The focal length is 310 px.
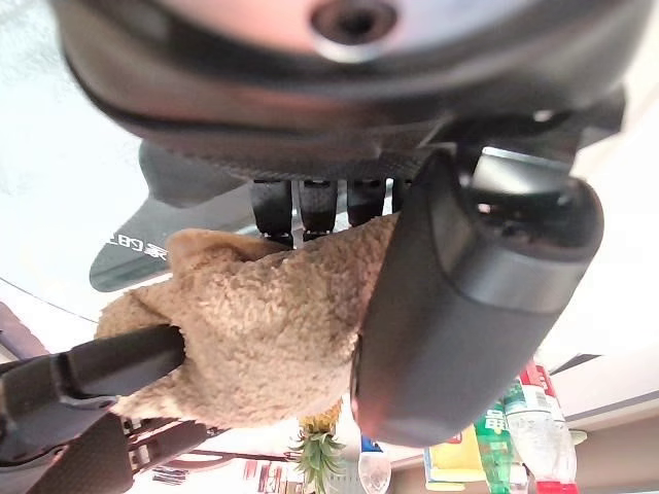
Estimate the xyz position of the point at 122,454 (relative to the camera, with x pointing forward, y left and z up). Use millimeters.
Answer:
(196, 138, -119)

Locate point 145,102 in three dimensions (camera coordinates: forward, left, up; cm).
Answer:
(5.3, 3.3, 2.7)

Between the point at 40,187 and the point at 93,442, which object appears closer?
the point at 93,442

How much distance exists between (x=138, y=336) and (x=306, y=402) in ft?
0.194

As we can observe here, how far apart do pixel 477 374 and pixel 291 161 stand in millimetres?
63

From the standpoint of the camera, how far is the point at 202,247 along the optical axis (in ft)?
0.373

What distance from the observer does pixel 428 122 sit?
0.061m

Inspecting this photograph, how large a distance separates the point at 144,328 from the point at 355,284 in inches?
2.83

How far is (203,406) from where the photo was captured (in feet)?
0.355

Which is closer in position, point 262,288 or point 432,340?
point 432,340

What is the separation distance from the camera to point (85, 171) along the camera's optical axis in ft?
1.006

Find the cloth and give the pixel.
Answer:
(256, 329)

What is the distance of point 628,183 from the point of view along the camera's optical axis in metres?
0.287

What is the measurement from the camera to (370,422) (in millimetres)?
91

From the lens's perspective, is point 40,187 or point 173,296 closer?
point 173,296

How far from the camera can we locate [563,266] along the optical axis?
5.3 cm

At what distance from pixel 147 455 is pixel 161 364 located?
0.508 ft

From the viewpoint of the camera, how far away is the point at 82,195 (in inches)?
13.07
